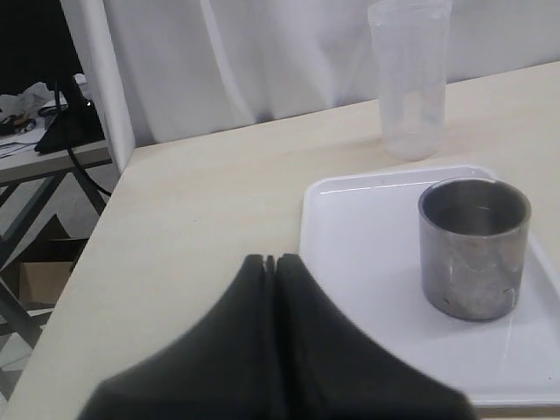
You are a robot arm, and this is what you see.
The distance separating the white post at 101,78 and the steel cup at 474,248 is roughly 52.4 centimetres.
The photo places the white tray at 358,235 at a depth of 40.9 centimetres.
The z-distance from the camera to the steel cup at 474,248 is 27.5 centimetres.
